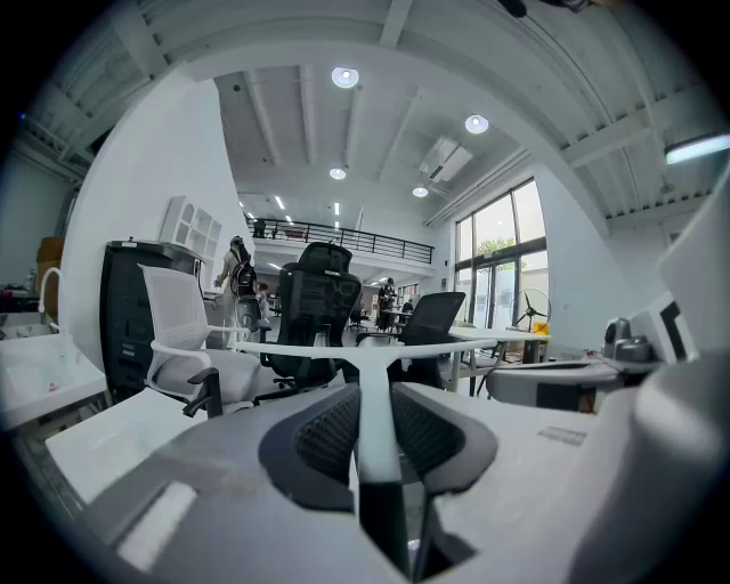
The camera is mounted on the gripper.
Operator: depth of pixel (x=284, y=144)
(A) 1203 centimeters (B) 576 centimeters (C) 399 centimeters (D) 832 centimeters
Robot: C
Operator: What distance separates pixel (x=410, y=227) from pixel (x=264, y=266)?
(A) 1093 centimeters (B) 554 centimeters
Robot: B
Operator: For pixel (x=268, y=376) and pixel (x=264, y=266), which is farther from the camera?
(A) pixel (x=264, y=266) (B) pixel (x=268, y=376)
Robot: A
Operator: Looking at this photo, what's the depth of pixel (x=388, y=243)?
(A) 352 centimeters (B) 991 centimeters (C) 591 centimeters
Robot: C
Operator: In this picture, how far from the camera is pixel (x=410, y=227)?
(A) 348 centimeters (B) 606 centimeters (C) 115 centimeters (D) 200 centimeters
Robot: B
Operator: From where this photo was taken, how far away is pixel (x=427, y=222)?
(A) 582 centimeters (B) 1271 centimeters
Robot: A
